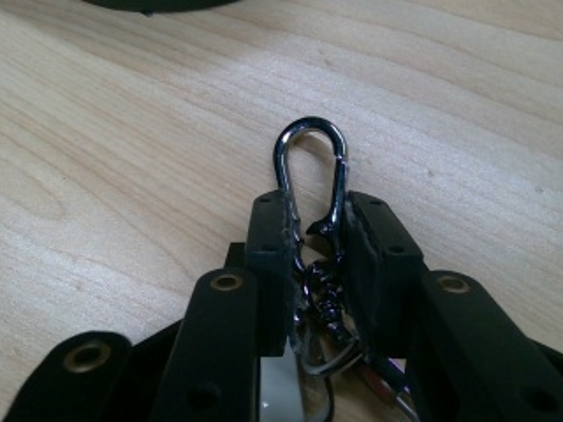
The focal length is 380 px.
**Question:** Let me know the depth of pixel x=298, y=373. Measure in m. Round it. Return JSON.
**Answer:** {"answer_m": 0.09}

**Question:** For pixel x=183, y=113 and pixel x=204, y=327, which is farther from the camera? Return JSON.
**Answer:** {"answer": "pixel x=183, y=113"}

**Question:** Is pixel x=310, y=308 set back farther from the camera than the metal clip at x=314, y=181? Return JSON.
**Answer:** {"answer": false}

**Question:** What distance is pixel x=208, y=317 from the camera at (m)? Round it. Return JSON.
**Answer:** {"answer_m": 0.06}

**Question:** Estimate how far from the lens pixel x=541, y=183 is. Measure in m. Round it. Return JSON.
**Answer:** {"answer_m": 0.11}

